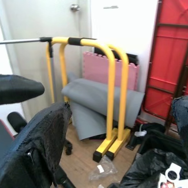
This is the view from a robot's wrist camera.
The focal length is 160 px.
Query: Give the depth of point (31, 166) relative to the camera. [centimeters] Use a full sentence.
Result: The depth of point (31, 166) is 6.3 centimeters.
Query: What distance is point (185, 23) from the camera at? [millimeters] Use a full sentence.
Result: Point (185, 23) sits 806 millimeters from the camera.
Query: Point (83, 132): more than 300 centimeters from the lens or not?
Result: No
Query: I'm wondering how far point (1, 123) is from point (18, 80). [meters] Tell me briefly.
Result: Straight-line distance, point (18, 80) to point (1, 123): 0.655 meters.
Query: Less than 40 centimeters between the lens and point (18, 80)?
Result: Yes
